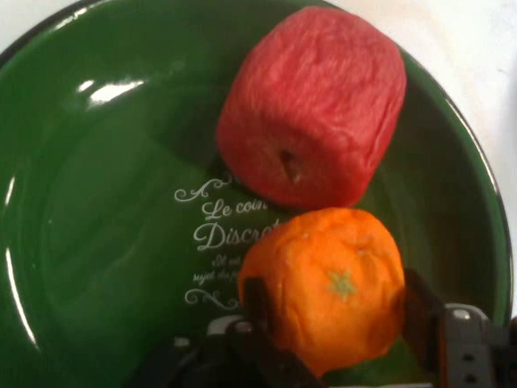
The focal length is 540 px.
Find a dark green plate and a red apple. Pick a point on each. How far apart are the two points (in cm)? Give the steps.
Dark green plate: at (80, 219), depth: about 22.4 cm
Red apple: at (312, 103), depth: about 18.9 cm
Offset across the image: about 10.0 cm
Depth offset = 22.4 - 18.9 = 3.5 cm
Distance = sqrt(offset across the image^2 + depth offset^2) = sqrt(10.0^2 + 3.5^2) = 10.6 cm
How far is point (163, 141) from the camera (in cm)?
24.1
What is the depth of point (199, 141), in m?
0.245
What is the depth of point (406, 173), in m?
0.248
